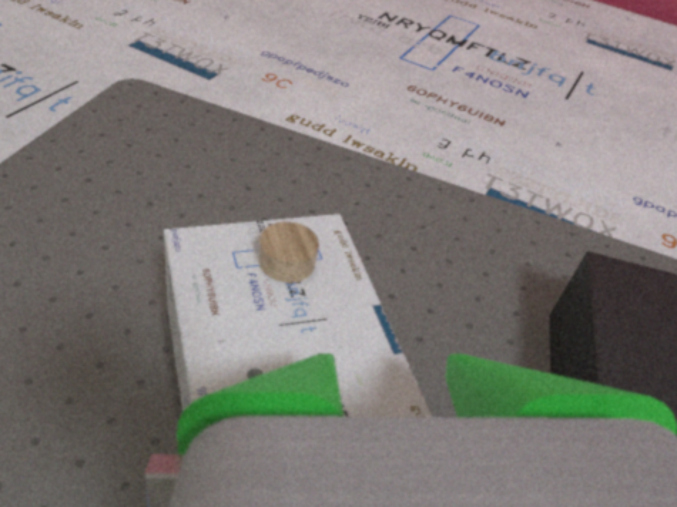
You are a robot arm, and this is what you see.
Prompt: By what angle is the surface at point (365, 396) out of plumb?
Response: 90 degrees

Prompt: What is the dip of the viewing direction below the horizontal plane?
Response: 43 degrees

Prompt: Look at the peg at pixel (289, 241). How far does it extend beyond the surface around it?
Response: 0.4 inches

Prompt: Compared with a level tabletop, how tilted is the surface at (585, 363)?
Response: 90 degrees

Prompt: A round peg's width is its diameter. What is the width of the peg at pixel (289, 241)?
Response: 0.7 inches

